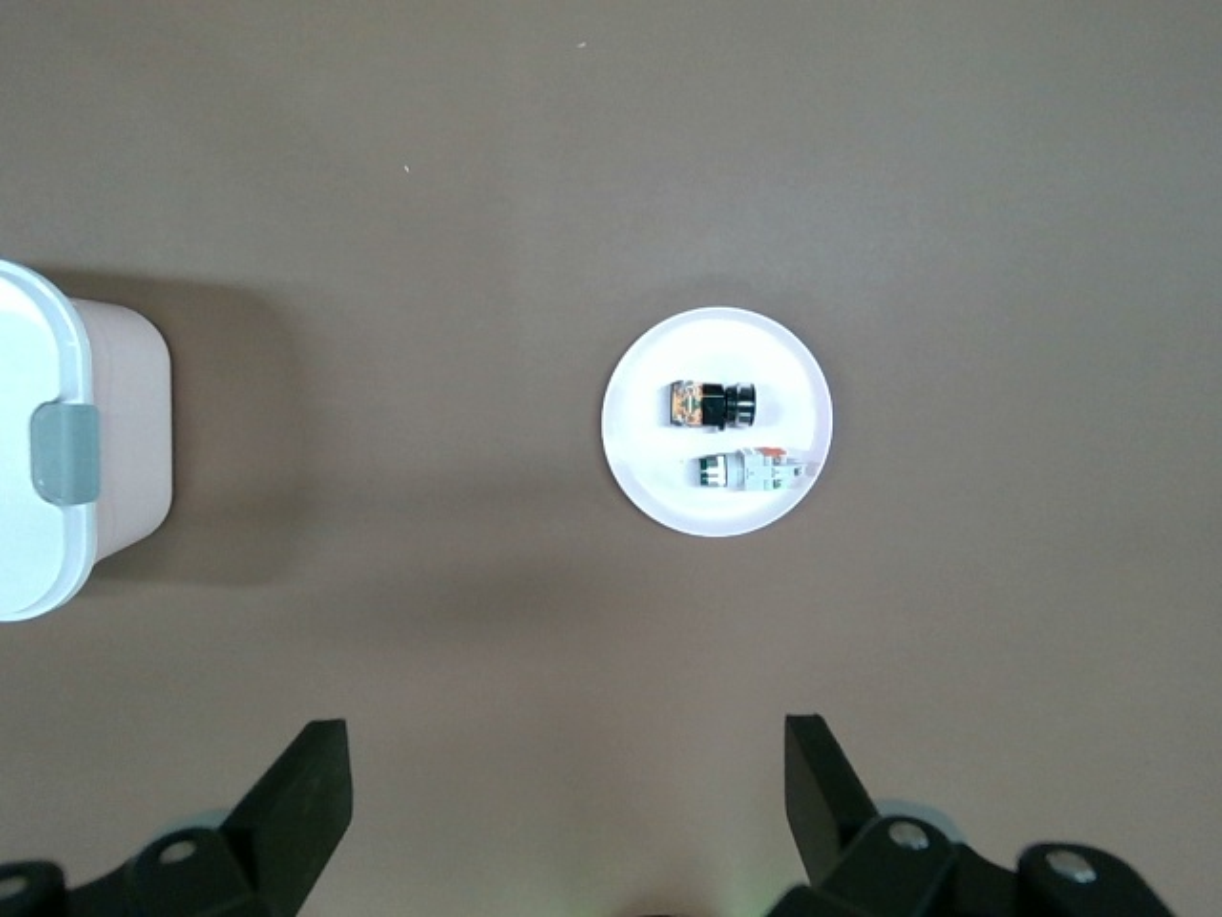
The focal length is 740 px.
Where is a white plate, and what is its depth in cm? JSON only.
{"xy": [718, 342], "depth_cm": 59.8}
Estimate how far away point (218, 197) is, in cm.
59.2
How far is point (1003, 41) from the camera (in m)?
0.57
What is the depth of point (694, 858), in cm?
66.8
